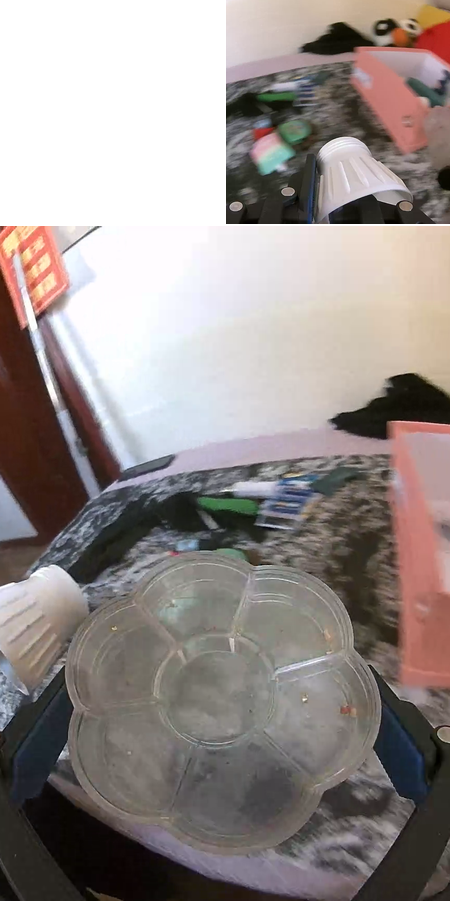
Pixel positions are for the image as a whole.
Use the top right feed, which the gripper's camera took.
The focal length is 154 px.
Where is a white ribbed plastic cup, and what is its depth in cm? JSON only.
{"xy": [349, 169], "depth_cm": 8.5}
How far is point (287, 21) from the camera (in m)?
0.685
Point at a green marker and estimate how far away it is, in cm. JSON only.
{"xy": [277, 96], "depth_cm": 40.2}
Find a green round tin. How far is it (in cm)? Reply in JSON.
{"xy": [295, 130], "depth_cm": 34.2}
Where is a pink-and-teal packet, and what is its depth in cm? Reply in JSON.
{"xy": [270, 155], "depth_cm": 30.2}
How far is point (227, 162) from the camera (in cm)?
30.7
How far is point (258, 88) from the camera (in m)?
0.517
